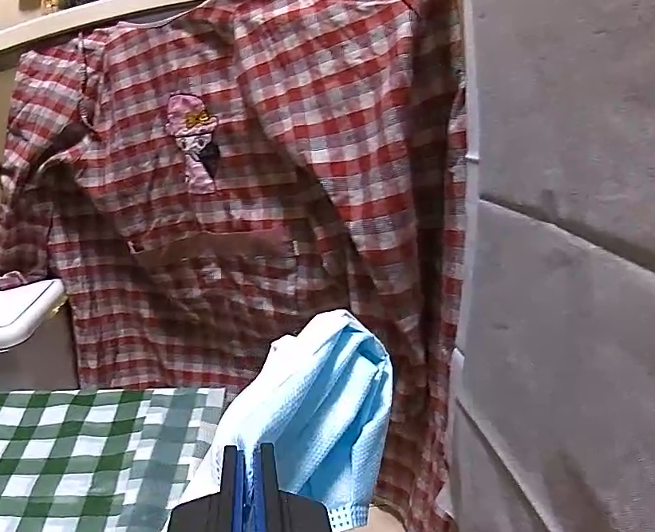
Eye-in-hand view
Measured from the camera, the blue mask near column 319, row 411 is 150 mm away.
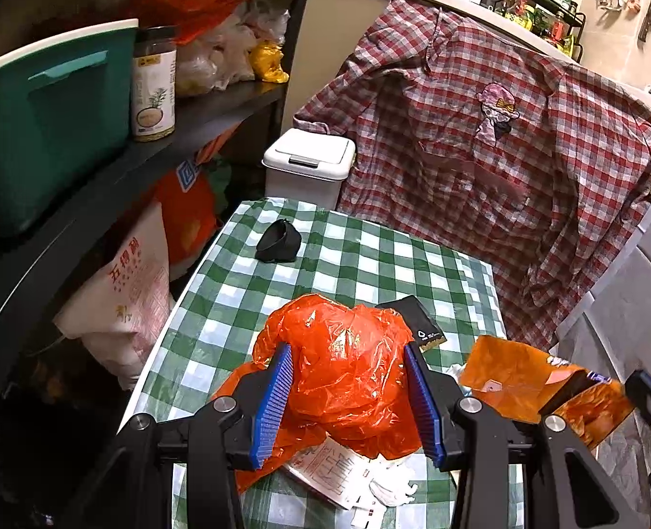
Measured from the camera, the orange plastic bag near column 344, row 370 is 101 mm away.
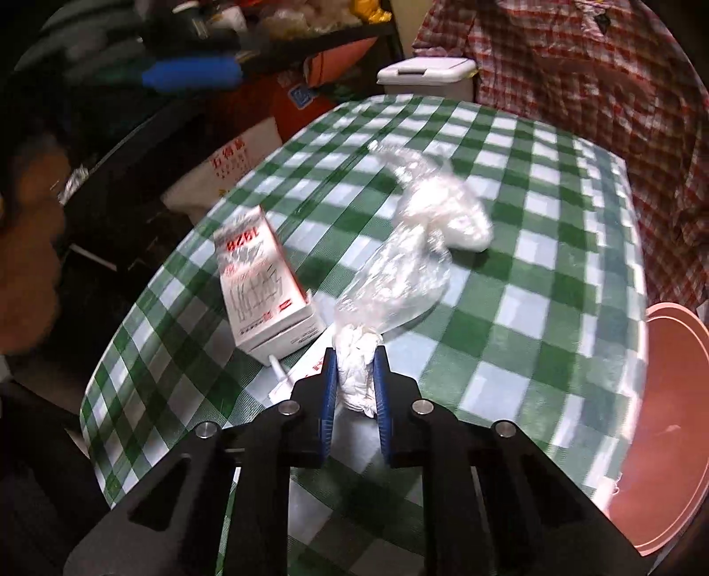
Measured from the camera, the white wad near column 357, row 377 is 118 mm away.
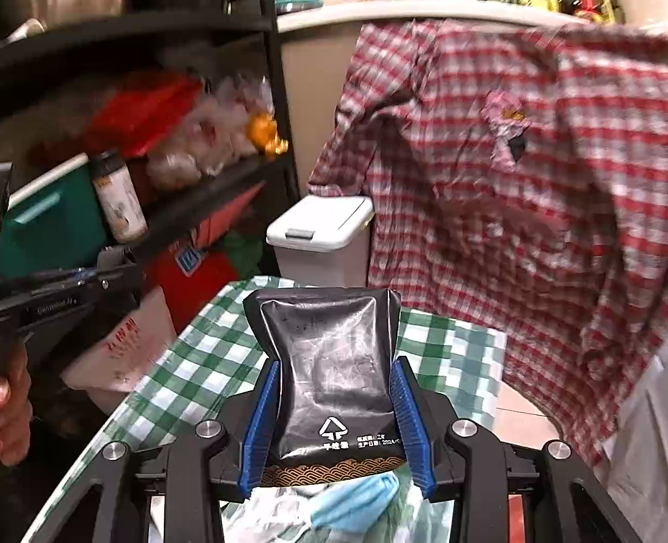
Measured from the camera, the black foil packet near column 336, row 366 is 118 mm away.
